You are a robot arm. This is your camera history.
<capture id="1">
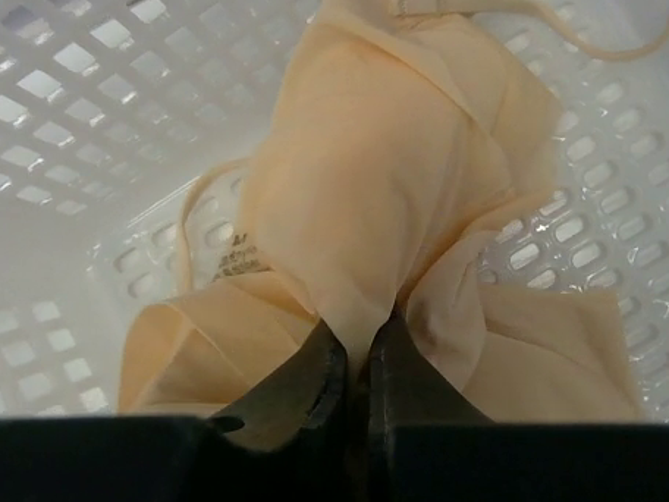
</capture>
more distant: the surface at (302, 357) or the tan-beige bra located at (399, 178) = tan-beige bra located at (399, 178)
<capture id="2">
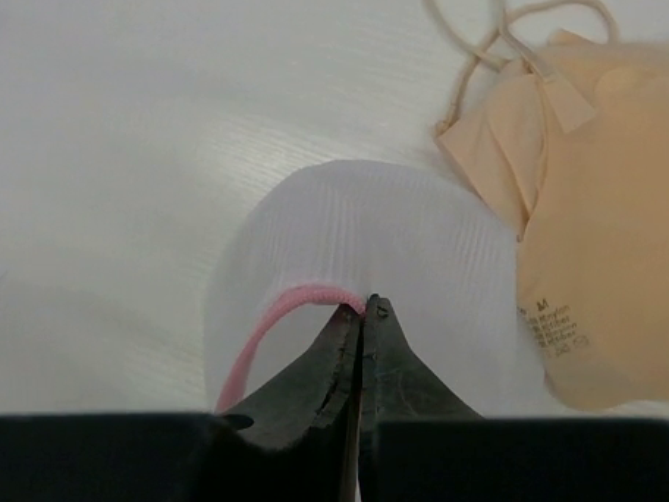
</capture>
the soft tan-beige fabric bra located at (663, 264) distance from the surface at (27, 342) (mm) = 327
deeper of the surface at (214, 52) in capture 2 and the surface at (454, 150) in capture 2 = surface at (214, 52) in capture 2
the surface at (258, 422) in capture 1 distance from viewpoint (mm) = 76
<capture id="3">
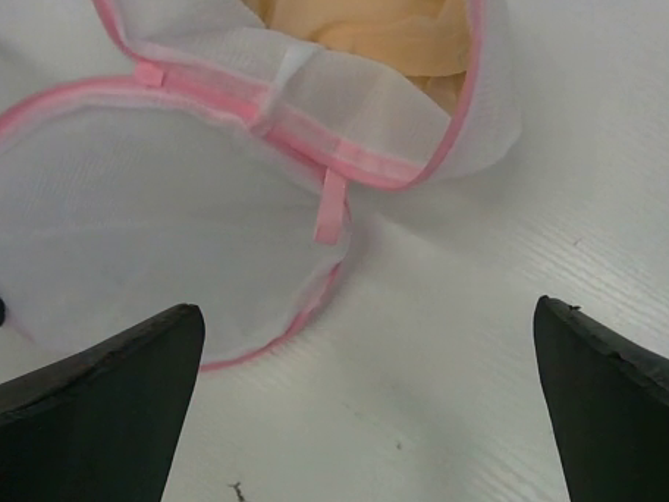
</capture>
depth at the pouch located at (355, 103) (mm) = 237
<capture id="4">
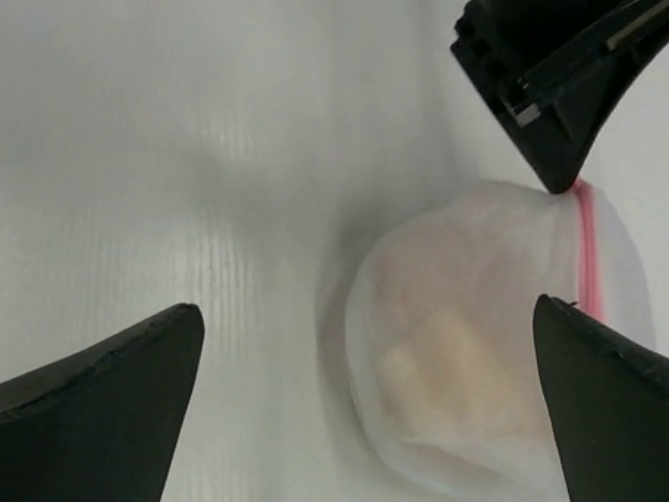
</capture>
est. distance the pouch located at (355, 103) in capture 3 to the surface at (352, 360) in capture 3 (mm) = 141
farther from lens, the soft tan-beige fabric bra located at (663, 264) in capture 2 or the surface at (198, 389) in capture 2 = surface at (198, 389) in capture 2
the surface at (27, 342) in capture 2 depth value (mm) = 332
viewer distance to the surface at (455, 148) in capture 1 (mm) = 151
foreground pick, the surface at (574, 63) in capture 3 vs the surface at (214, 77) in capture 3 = surface at (214, 77) in capture 3
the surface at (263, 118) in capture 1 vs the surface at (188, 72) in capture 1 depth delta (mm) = 29
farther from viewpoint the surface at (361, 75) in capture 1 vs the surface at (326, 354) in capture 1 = surface at (361, 75) in capture 1
